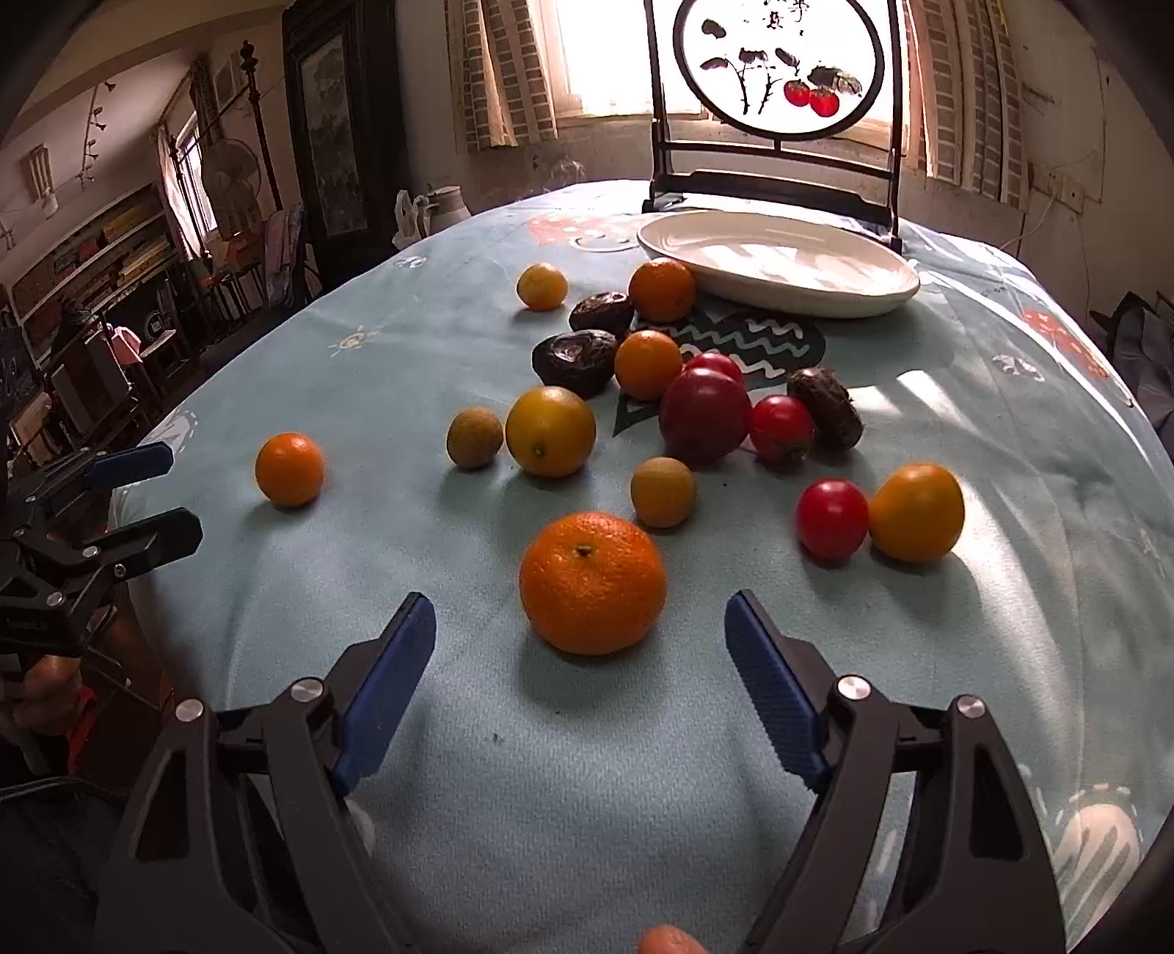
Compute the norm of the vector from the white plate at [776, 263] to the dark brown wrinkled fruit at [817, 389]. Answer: It comes to 0.262 m.
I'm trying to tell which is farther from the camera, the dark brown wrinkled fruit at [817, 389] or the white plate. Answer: The white plate is the more distant one.
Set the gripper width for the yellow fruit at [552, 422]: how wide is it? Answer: My estimate is 0.037 m.
